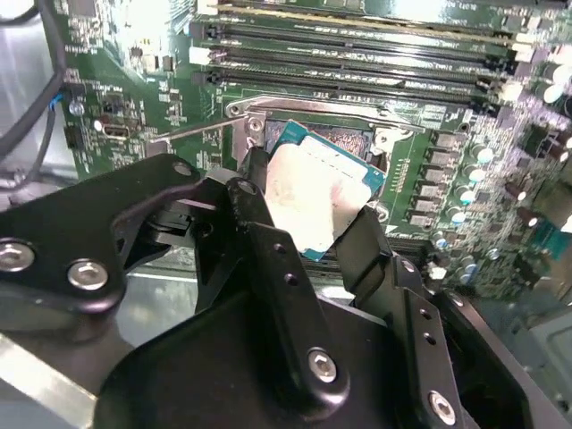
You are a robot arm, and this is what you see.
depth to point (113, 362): 0.061 meters
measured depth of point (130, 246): 0.094 meters
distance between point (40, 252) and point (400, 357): 0.078 meters
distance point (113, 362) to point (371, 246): 0.102 meters
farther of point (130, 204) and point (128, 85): point (128, 85)
